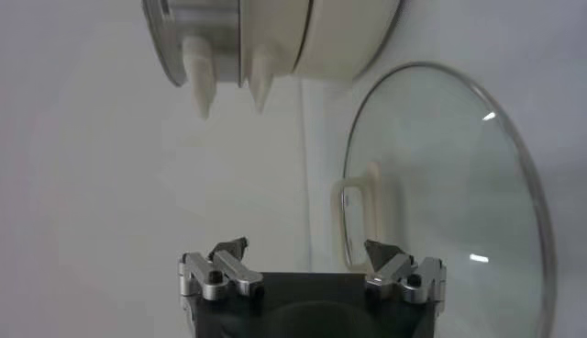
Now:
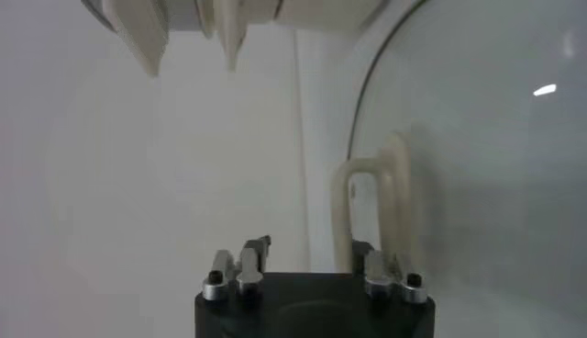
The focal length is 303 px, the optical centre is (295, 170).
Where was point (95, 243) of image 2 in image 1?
[127, 245]
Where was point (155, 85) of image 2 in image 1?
[181, 111]
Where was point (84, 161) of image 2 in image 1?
[120, 174]
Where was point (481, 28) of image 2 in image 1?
[426, 98]
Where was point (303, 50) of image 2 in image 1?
[306, 84]
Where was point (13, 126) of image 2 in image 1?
[62, 145]
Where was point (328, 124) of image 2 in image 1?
[328, 147]
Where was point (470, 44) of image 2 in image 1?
[420, 107]
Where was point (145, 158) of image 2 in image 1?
[171, 172]
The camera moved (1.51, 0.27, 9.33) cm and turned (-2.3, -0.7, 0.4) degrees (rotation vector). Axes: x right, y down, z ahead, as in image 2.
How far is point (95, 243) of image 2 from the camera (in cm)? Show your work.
Match in image 1: (127, 245)
Lens distortion: small
Without the rotation = (127, 245) rotated by (2.3, 0.7, -0.4) degrees = (134, 233)
Parallax in x = 134 - 95 = 39 px
Pixels from centre = 134 - 295 = -161 px
Depth = (focal length * move right - pixels from centre * move ahead) / parallax = (303 * 1.51 - (-161) * 9.33) / 39 = (457.53 - (-1502.13)) / 39 = 1959.66 / 39 = 50.2 cm
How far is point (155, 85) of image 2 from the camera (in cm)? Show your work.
Match in image 1: (181, 111)
Lens distortion: small
Without the rotation = (181, 111) rotated by (2.3, 0.7, -0.4) degrees = (184, 99)
Parallax in x = 184 - 155 = 29 px
Pixels from centre = 184 - 295 = -111 px
Depth = (focal length * move right - pixels from centre * move ahead) / parallax = (303 * 1.51 - (-111) * 9.33) / 29 = (457.53 - (-1035.63)) / 29 = 1493.16 / 29 = 51.5 cm
